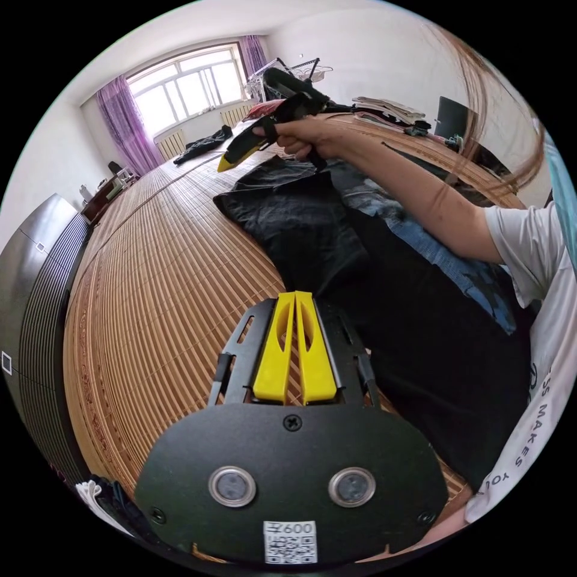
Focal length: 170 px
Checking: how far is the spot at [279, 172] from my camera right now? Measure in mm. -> 374 millimetres
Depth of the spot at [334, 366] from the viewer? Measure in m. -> 0.072 metres
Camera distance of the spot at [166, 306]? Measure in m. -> 0.231 metres
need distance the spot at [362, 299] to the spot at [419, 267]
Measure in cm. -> 11.0 centimetres
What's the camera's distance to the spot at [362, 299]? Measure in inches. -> 7.8 inches
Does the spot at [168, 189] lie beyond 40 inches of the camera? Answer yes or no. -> no
